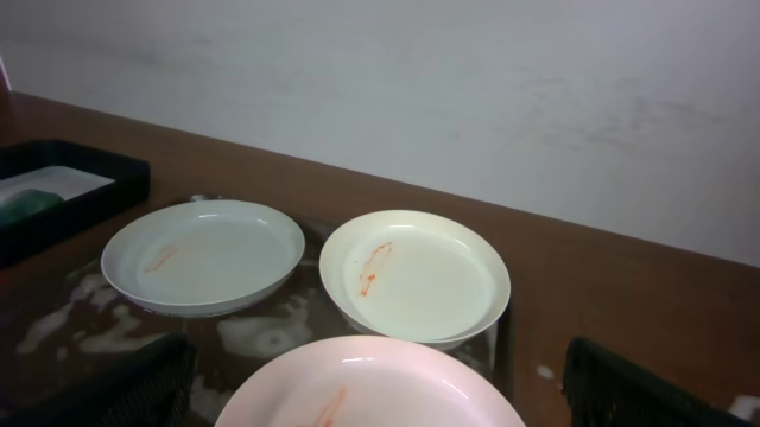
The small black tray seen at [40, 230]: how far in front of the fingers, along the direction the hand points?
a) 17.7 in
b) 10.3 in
b)
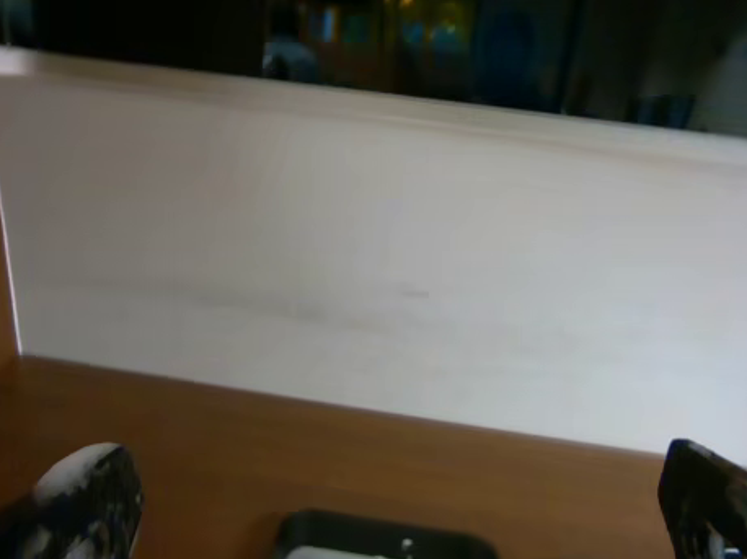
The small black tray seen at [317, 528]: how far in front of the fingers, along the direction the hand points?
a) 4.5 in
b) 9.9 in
b)
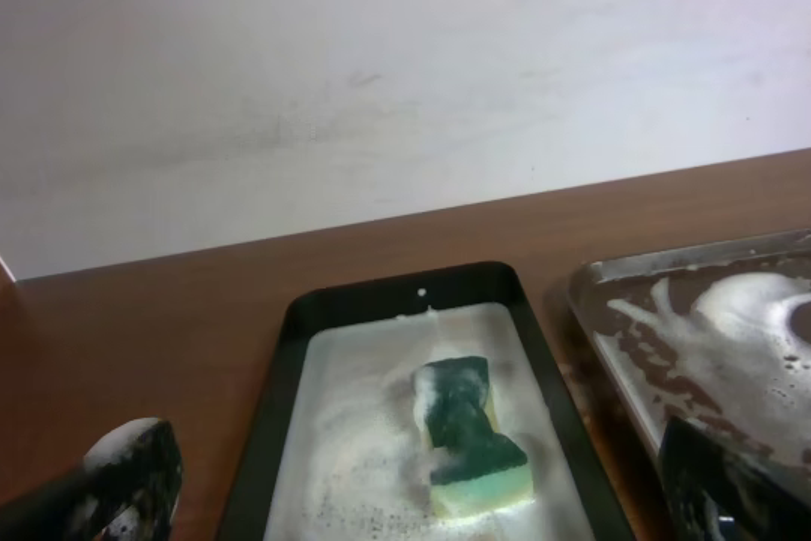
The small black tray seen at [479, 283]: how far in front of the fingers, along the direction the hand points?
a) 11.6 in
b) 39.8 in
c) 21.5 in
a)
